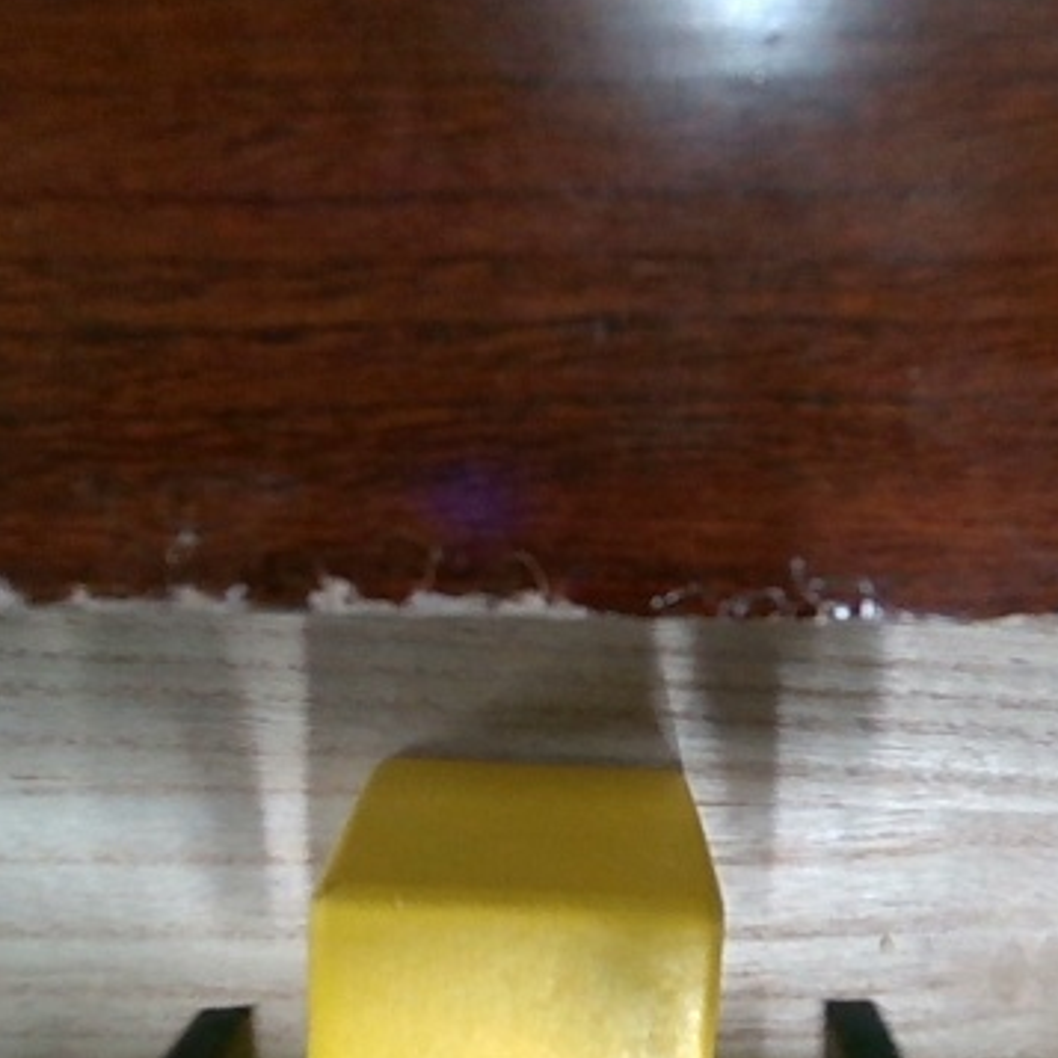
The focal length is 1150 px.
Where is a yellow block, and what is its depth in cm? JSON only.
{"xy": [511, 914], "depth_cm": 13.6}
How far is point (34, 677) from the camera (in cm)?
17.6
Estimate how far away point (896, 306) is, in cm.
8.6
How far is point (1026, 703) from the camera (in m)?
0.184
